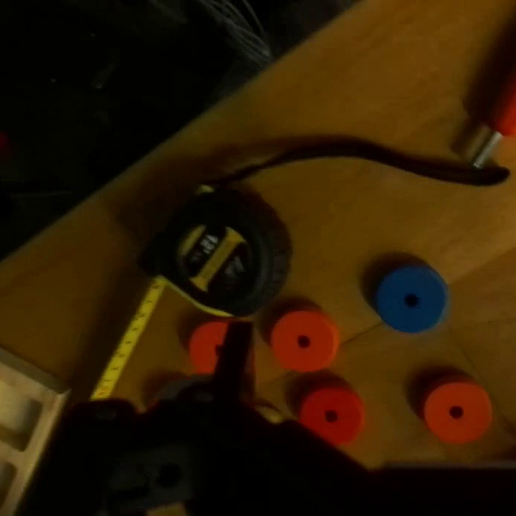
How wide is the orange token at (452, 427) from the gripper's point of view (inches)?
It measures about 1.5in.
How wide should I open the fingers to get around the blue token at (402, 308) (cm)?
Around 3.8cm, I'd say.
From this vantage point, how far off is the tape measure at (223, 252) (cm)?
It's roughly 27.0cm from the lens.
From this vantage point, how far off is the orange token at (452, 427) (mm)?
The orange token at (452, 427) sits about 303mm away.
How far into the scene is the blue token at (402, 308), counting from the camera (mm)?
Around 289mm.
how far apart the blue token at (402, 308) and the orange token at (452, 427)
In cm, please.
7.5cm or so.
